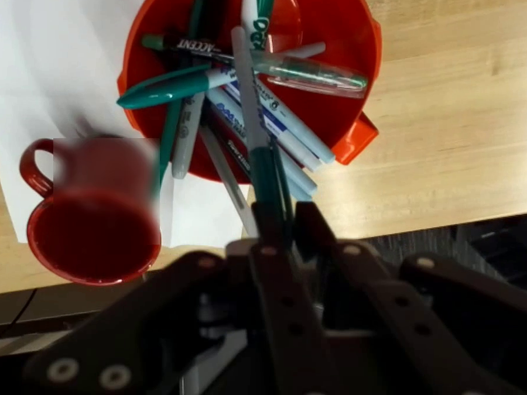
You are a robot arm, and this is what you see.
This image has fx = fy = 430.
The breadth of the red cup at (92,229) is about 82 mm.
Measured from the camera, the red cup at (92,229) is 347 mm away.
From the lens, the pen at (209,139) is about 268 mm away.
